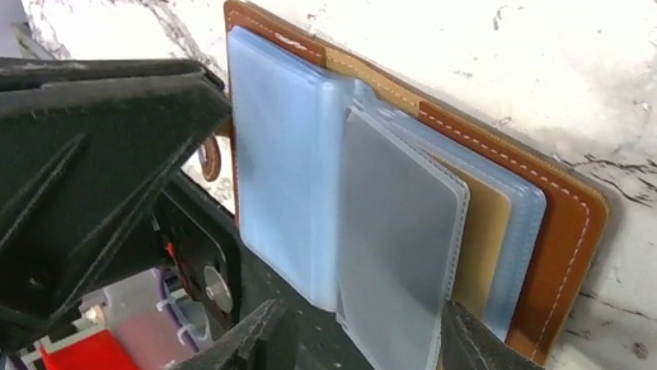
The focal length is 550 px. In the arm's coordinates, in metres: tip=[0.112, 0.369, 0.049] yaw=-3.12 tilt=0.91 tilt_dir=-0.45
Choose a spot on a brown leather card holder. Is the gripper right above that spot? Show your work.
Brown leather card holder: pixel (562, 233)
Where the gripper would land: (418, 286)
Offset right in the image ≈ 0.037 m
Offset up in the image ≈ 0.028 m
Image right, in the arm's axes = (cos(yaw), sin(yaw)) = (cos(-3.12), sin(-3.12)) = (-1.000, -0.022)
Image up, in the arm's axes = (-sin(yaw), cos(yaw)) = (0.022, -1.000)
Move = offset right × image right + offset up × image up = 0.037 × (-1.000, -0.022) + 0.028 × (0.022, -1.000) = (-0.036, -0.029) m
New position = tip + move = (0.112, 0.369) + (-0.036, -0.029) = (0.076, 0.340) m
Length of the move = √((-0.036)² + (-0.029)²) = 0.046 m
Lined up (within 0.02 m)? 0.046 ≥ 0.02, so no
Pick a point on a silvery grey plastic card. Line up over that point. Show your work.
Silvery grey plastic card: pixel (397, 253)
Where the gripper would land: (418, 286)
Offset right in the image ≈ -0.010 m
Offset up in the image ≈ 0.007 m
Image right, in the arm's axes = (cos(yaw), sin(yaw)) = (cos(-3.12), sin(-3.12)) = (-1.000, -0.022)
Image up, in the arm's axes = (-sin(yaw), cos(yaw)) = (0.022, -1.000)
Move = offset right × image right + offset up × image up = -0.010 × (-1.000, -0.022) + 0.007 × (0.022, -1.000) = (0.010, -0.007) m
New position = tip + move = (0.112, 0.369) + (0.010, -0.007) = (0.122, 0.362) m
Length of the move = √(0.010² + (-0.007)²) = 0.012 m
Lined up before moving (within 0.02 m)? 0.012 < 0.02, so yes
